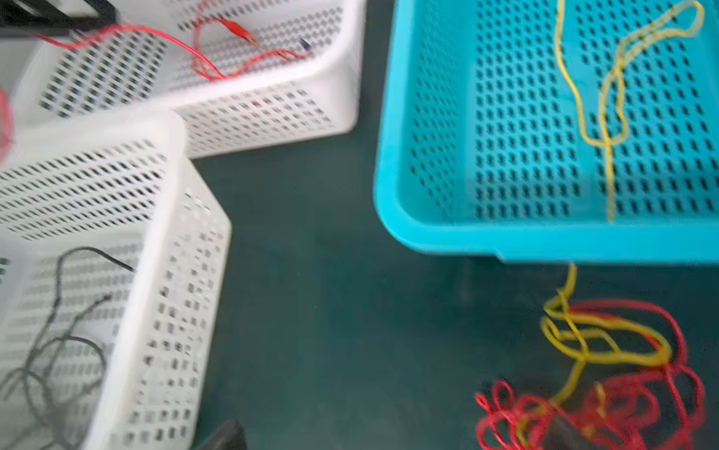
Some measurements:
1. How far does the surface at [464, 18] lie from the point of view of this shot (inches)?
13.5
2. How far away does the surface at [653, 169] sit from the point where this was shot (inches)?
9.1
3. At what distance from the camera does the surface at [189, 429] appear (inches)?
10.4
